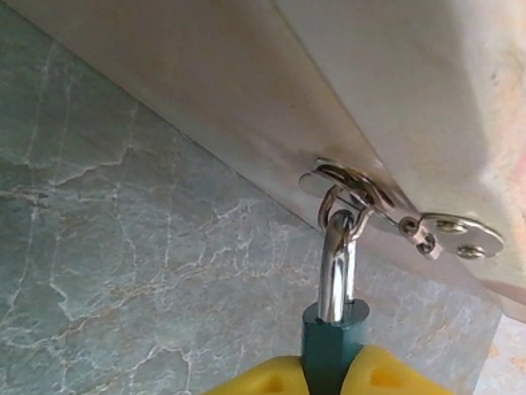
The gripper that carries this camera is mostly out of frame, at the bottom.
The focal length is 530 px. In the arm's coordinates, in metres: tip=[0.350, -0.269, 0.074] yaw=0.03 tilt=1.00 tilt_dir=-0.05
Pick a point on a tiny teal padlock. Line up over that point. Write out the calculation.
Tiny teal padlock: at (333, 343)
Going straight down, the gripper lands at: (106, 271)
Error right in the picture ≈ -0.002 m
Error up in the picture ≈ 0.013 m (measured parallel to the ground, though from here the point appears below the landing spot)
Picture right, in the arm's axes = (cos(yaw), sin(yaw)) = (cos(0.03), sin(0.03)) = (1.000, 0.030)
Picture up, in the arm's axes = (-sin(yaw), cos(yaw)) = (-0.030, 1.000)
Move = error right × picture right + error up × picture up = -0.002 × (1.000, 0.030) + 0.013 × (-0.030, 1.000) = (-0.002, 0.013) m
Target = tip + move = (0.350, -0.269) + (-0.002, 0.013) = (0.348, -0.256) m
Distance to move = √((-0.002)² + 0.013²) = 0.013 m
Lined up before moving (within 0.02 m)? 0.013 < 0.02, so yes
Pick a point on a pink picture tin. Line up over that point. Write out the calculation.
Pink picture tin: at (430, 28)
Going straight down, the gripper lands at: (106, 271)
Error right in the picture ≈ -0.010 m (measured parallel to the ground, though from here the point appears right of the landing spot)
Error up in the picture ≈ 0.066 m
Picture right, in the arm's axes = (cos(yaw), sin(yaw)) = (cos(0.03), sin(0.03)) = (1.000, 0.030)
Picture up, in the arm's axes = (-sin(yaw), cos(yaw)) = (-0.030, 1.000)
Move = error right × picture right + error up × picture up = -0.010 × (1.000, 0.030) + 0.066 × (-0.030, 1.000) = (-0.012, 0.066) m
Target = tip + move = (0.350, -0.269) + (-0.012, 0.066) = (0.338, -0.203) m
Distance to move = √((-0.012)² + 0.066²) = 0.067 m
Lined up before moving (within 0.02 m)? 0.067 ≥ 0.02, so no
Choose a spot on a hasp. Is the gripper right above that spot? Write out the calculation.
Hasp: at (455, 232)
Going straight down, the gripper lands at: (106, 271)
Error right in the picture ≈ 0.016 m
Error up in the picture ≈ 0.029 m
Picture right, in the arm's axes = (cos(yaw), sin(yaw)) = (cos(0.03), sin(0.03)) = (1.000, 0.030)
Picture up, in the arm's axes = (-sin(yaw), cos(yaw)) = (-0.030, 1.000)
Move = error right × picture right + error up × picture up = 0.016 × (1.000, 0.030) + 0.029 × (-0.030, 1.000) = (0.015, 0.029) m
Target = tip + move = (0.350, -0.269) + (0.015, 0.029) = (0.365, -0.240) m
Distance to move = √(0.015² + 0.029²) = 0.033 m
Lined up (within 0.02 m)? 0.033 ≥ 0.02, so no
